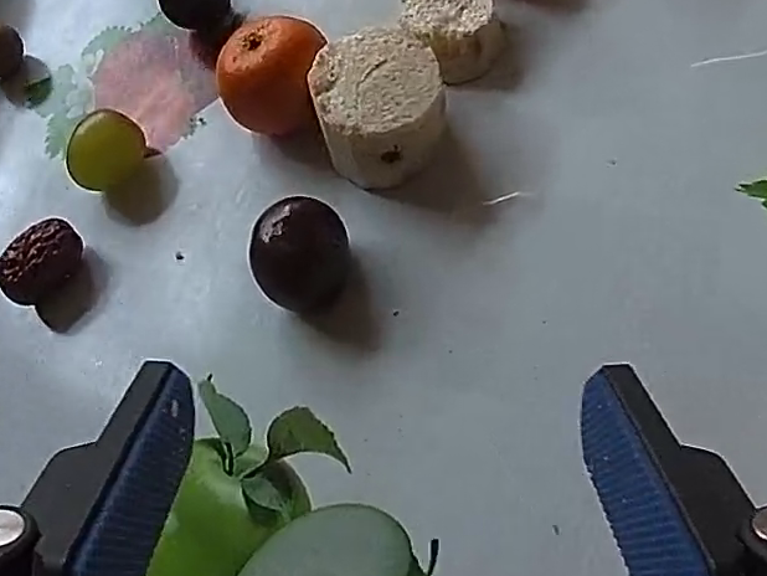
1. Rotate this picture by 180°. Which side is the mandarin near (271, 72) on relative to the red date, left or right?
left
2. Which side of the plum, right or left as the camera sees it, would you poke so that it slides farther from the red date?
left
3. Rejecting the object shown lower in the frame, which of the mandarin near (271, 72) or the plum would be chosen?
the mandarin
